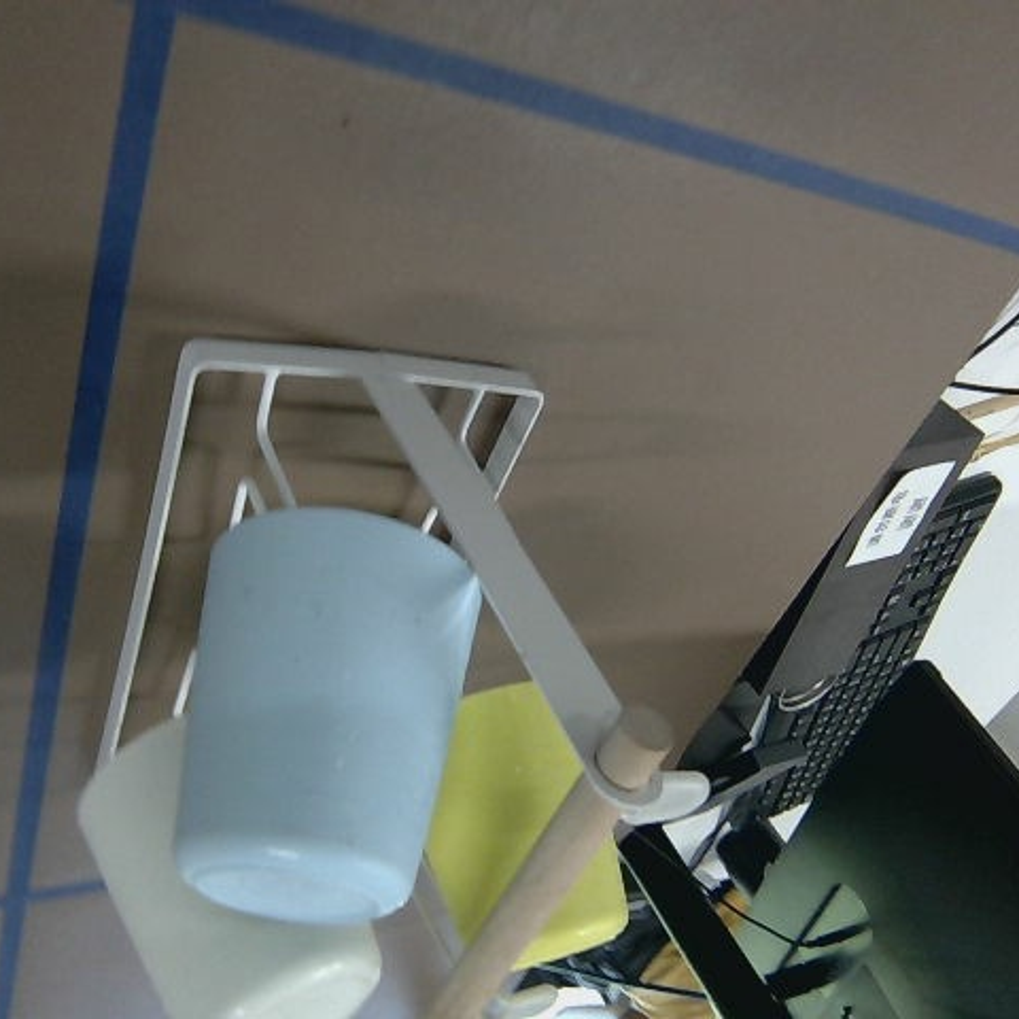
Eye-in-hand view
Q1. Suppose the picture is spun 180°: on which side of the light wooden dowel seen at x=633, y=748 does the pale blue plastic cup land, right or left?
A1. right

Q2. In the camera's view, which way would the pale blue plastic cup need to slide to line up with the light wooden dowel: right or left?
A2. right

